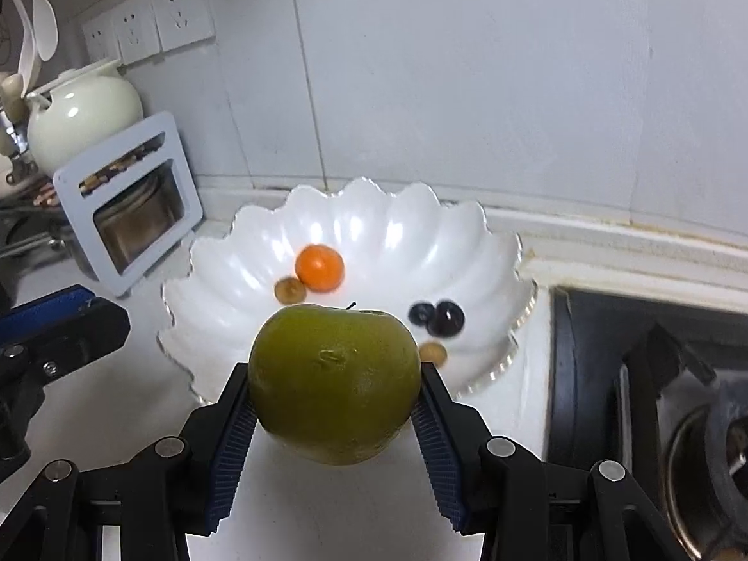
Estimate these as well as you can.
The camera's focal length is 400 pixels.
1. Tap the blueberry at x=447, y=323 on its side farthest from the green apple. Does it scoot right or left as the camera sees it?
left
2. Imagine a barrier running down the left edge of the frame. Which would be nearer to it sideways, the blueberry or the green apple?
the green apple
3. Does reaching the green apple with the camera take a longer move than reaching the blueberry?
no
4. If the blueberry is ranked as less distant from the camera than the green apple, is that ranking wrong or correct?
wrong
